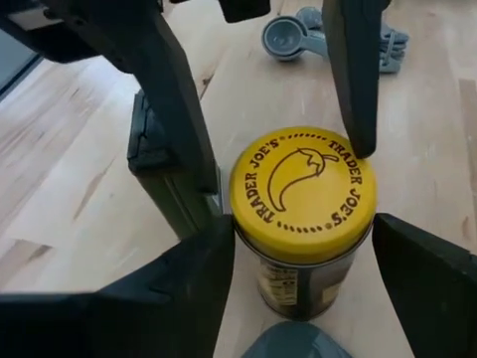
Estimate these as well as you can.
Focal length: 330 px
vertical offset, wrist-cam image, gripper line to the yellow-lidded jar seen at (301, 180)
Up: 0.8 inches
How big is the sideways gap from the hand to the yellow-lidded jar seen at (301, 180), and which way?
Left: 0.1 inches
